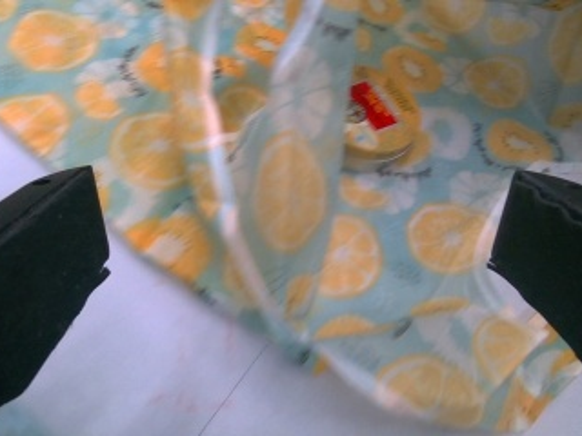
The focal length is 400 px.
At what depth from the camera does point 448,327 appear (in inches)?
8.07

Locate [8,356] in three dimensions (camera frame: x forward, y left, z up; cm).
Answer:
(5.9, 4.4, -2.2)

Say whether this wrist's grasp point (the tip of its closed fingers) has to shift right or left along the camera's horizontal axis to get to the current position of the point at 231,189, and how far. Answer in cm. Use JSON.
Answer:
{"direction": "left", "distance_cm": 2.7}

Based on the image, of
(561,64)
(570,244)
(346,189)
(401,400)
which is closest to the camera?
(570,244)

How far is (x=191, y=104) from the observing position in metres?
0.191

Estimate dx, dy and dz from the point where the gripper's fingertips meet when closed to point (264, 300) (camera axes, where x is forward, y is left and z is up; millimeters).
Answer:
(66, 11, -41)

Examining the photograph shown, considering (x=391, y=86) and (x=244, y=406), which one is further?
(x=391, y=86)

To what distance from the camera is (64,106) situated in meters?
0.222

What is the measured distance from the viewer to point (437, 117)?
0.286 meters

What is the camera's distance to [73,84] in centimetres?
23.0

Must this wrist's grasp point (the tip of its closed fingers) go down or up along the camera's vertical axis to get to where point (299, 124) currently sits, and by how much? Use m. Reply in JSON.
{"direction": "up", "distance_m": 0.036}

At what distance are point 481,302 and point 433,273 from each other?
28mm

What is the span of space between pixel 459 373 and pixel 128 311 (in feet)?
0.527

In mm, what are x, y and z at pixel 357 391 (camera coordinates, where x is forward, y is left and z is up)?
(193, -32, -85)

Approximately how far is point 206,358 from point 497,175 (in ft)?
0.716

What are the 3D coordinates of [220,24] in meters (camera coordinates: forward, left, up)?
(0.285, 0.051, 0.141)

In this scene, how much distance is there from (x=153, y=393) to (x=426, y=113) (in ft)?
0.811

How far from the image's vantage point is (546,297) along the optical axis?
0.078 meters

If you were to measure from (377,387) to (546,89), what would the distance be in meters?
0.257

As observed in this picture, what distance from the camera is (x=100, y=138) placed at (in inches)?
8.53

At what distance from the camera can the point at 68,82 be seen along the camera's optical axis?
0.755ft

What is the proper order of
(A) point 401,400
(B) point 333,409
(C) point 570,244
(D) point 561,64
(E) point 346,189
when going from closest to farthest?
(C) point 570,244, (A) point 401,400, (B) point 333,409, (E) point 346,189, (D) point 561,64

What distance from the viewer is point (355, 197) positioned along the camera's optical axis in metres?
0.242

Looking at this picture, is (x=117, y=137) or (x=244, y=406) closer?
(x=244, y=406)

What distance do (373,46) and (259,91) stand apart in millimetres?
108

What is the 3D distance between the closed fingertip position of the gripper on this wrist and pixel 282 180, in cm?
6.3
